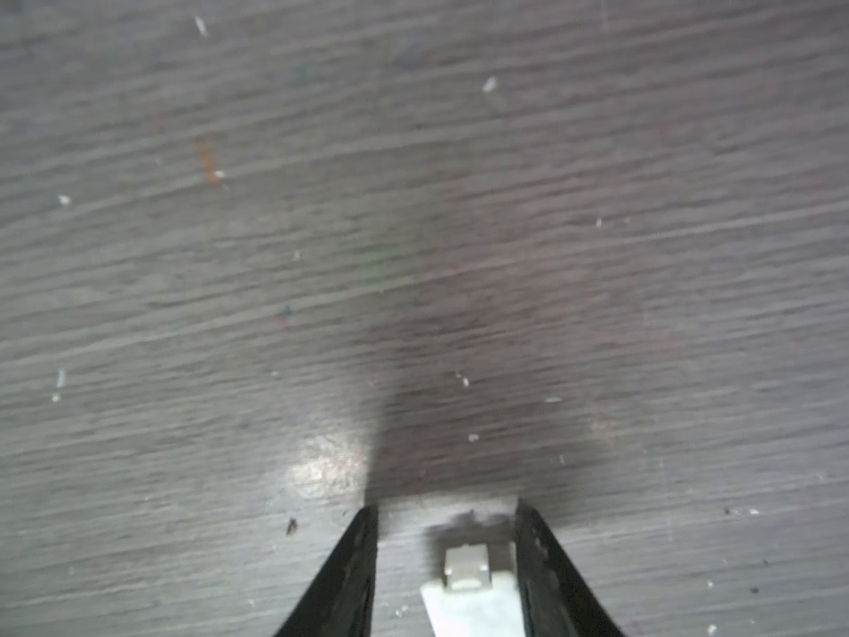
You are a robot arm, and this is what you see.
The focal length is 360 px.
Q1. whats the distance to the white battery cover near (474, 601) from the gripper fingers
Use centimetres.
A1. 2.5

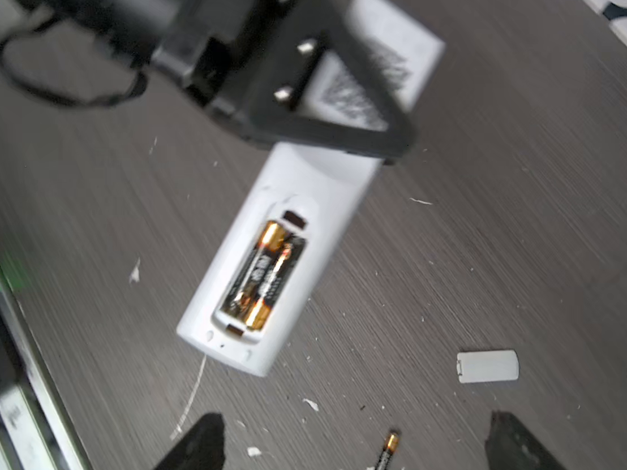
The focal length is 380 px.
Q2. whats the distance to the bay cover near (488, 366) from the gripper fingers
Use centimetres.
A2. 30.5

